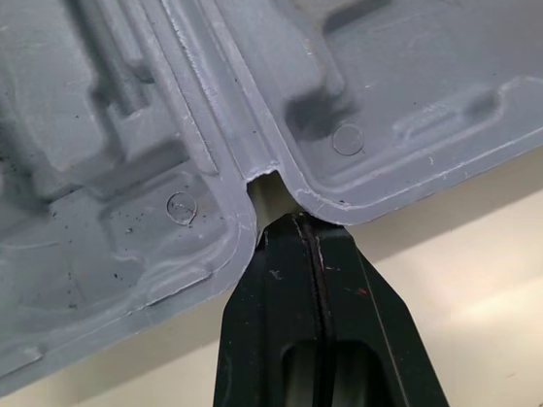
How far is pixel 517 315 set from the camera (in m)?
0.101

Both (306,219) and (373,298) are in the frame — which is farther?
(306,219)

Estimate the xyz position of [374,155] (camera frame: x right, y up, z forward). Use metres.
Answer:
(0.026, 0.012, 0.095)

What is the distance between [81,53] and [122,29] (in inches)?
0.45

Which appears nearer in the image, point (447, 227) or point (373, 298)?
point (373, 298)

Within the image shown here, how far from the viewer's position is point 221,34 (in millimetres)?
87

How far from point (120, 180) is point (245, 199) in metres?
0.036

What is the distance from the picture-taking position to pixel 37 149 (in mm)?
94

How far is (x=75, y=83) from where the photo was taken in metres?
0.089

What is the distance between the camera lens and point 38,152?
94 millimetres

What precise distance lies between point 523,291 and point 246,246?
7.6cm

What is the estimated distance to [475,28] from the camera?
9.4cm

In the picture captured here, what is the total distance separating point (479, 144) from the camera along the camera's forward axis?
0.086 metres

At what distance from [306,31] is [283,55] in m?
0.011

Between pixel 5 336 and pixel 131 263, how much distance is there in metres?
0.037

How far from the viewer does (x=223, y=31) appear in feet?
0.285

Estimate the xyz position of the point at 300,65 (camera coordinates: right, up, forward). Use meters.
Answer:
(0.007, 0.032, 0.087)

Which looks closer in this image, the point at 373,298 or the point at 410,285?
the point at 373,298

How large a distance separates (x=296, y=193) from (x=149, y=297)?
42mm

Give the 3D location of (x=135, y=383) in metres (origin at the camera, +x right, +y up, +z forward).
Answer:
(-0.038, -0.050, 0.107)

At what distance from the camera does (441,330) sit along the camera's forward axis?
0.335 ft
